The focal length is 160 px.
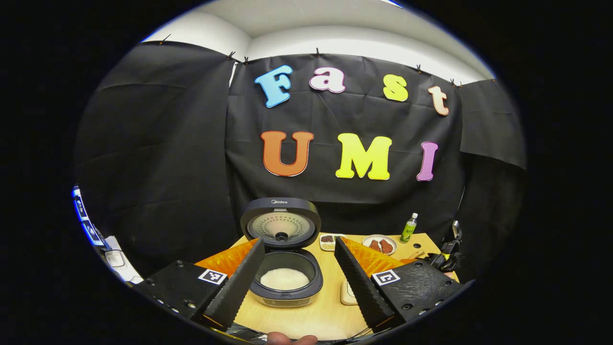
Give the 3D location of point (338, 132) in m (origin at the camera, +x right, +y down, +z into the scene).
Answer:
(0.186, -0.271, 0.810)

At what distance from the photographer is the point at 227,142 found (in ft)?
2.838

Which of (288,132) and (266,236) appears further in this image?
(288,132)

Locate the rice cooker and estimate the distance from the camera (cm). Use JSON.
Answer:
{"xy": [286, 282], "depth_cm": 36.9}

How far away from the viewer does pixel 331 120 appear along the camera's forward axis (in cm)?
80.4

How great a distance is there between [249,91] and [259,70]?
0.656 feet

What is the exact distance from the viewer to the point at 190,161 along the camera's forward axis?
63.6cm

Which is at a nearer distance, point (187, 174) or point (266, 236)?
point (266, 236)

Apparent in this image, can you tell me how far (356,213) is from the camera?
0.859 meters

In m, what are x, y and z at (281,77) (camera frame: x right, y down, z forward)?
(-0.147, -0.700, 0.777)

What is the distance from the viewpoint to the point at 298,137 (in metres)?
0.841

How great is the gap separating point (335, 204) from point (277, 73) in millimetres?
1005

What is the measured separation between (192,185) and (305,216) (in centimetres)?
67.4

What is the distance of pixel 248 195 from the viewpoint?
3.037ft

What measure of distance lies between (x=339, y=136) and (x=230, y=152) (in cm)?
67.0

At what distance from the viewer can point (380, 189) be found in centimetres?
81.9

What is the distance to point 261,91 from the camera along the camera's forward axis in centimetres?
81.3

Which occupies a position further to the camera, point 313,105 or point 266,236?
point 313,105
